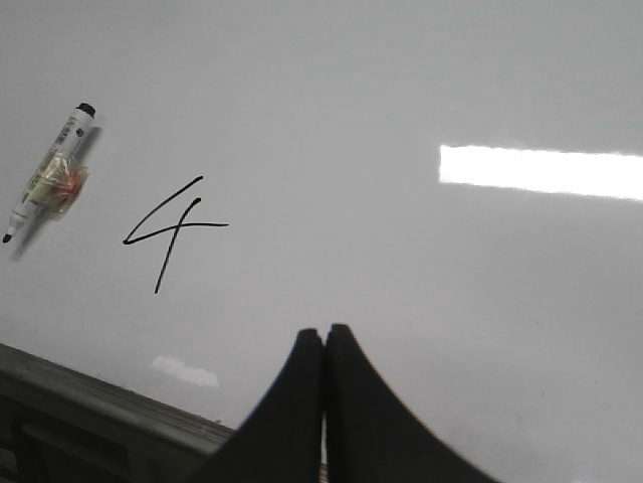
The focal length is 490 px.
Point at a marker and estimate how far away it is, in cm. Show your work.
Location: (34, 196)
Edges: (8, 241), (89, 105)
Apparent size = √((89 - 8)² + (241 - 105)²) = 158 px
Physical size ≈ 13.3 cm
Depth = focal length × physical size / apparent size = 490 × 13.3 / 158 = 41.2 cm
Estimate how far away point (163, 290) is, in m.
0.361
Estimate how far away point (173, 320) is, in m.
0.350
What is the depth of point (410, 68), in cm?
35.7
